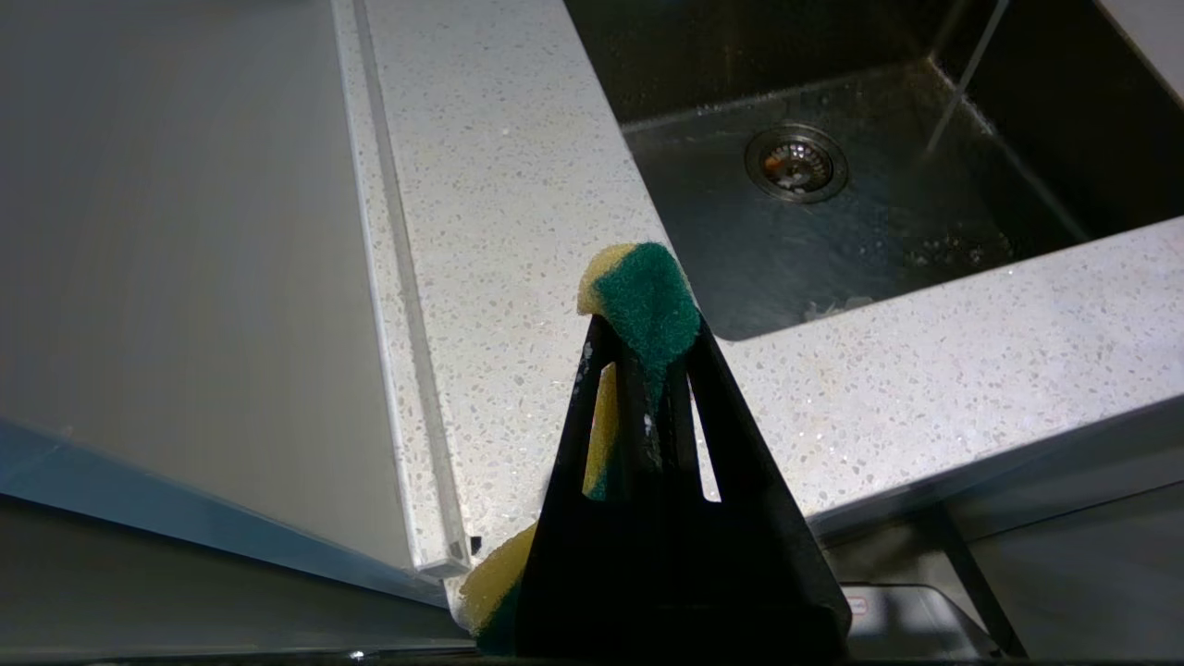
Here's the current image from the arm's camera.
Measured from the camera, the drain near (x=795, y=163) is 0.710 meters away.
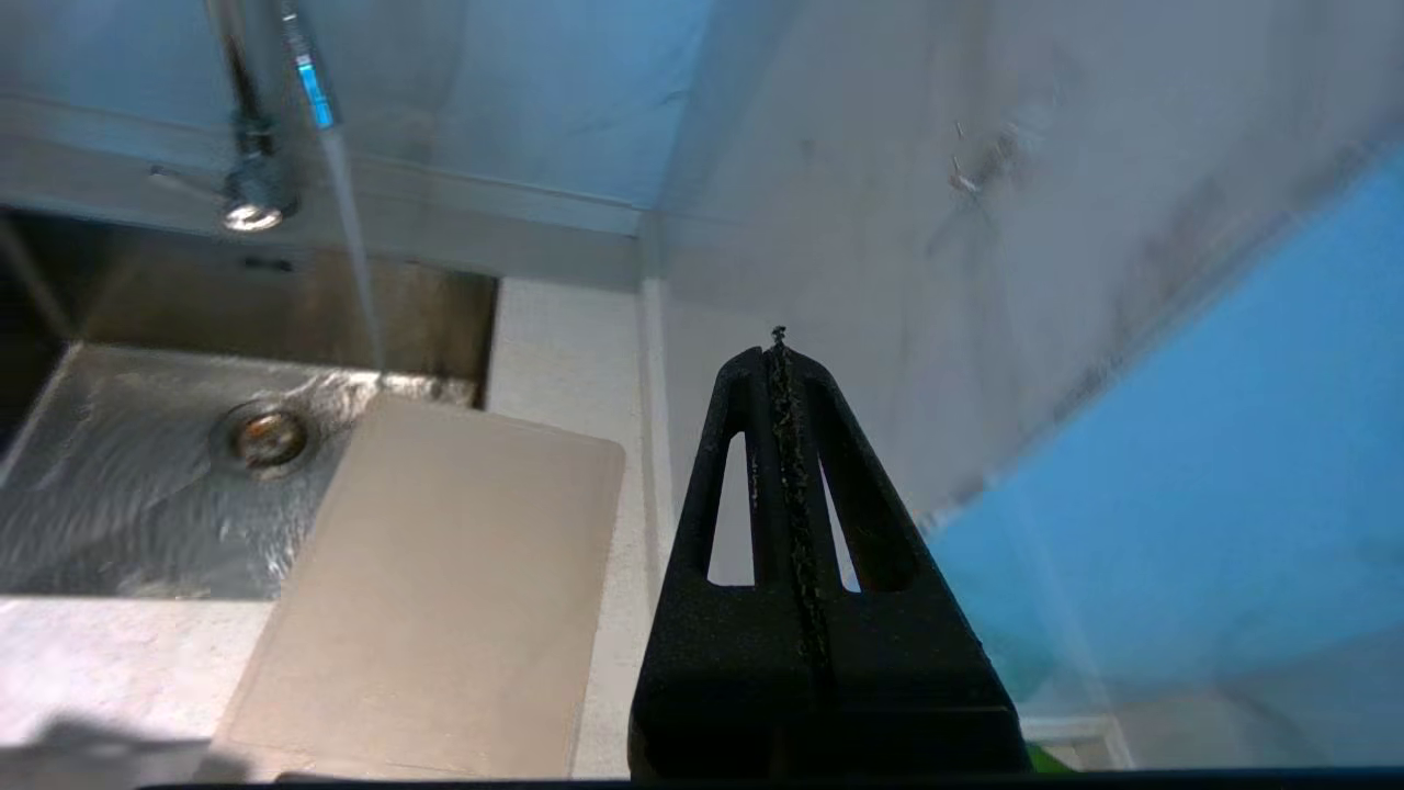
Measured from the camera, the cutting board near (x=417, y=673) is 0.526 meters away.
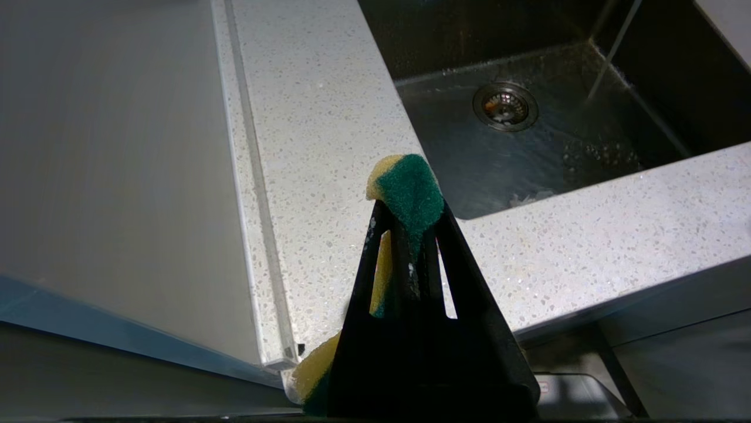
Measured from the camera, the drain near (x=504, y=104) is 0.711 meters away.
